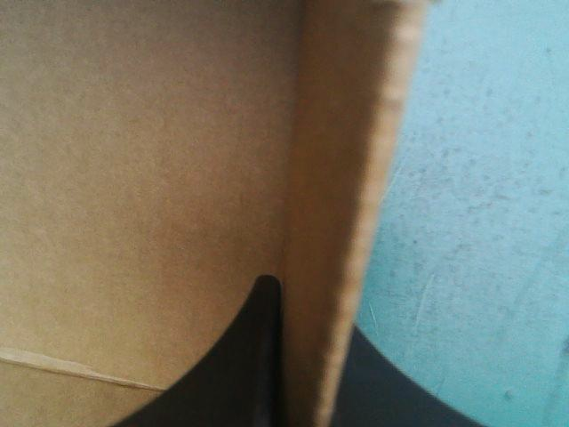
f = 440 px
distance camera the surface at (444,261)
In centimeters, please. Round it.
23 cm
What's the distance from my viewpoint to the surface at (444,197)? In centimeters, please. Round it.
23 cm
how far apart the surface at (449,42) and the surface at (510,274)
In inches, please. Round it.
5 in
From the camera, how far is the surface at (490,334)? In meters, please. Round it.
0.23 m
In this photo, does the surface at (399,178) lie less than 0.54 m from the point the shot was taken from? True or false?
True
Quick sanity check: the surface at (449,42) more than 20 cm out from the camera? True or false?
True
